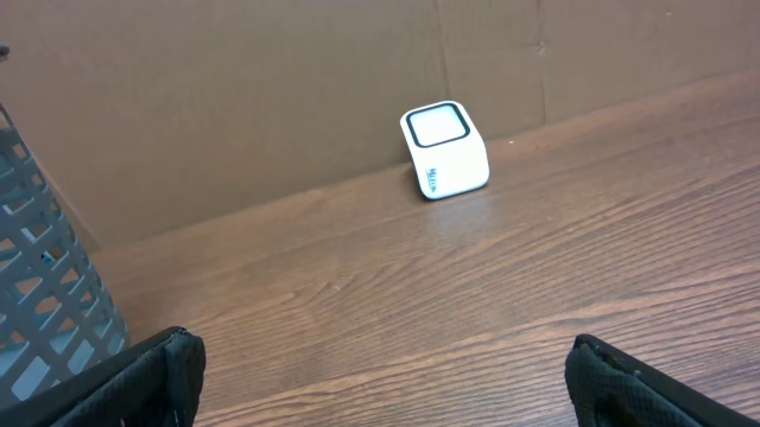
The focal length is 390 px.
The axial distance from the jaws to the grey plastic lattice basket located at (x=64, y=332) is 133 millimeters.
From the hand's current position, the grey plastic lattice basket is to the left.
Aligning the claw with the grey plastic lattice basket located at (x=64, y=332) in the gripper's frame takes 222 millimeters to the left and 121 millimeters down.
